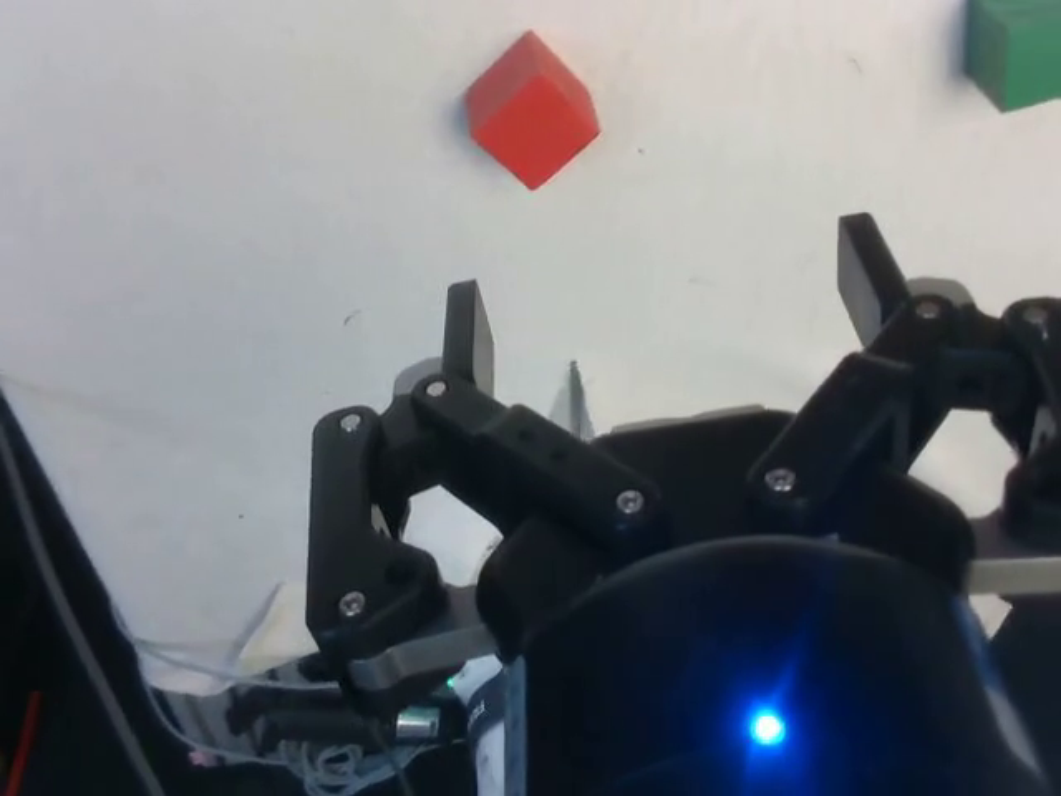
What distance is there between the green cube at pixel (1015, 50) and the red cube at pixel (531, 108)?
approx. 24.8 centimeters

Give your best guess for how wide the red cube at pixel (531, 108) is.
approx. 6.6 centimeters

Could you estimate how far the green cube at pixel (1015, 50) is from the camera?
approx. 51.6 centimeters

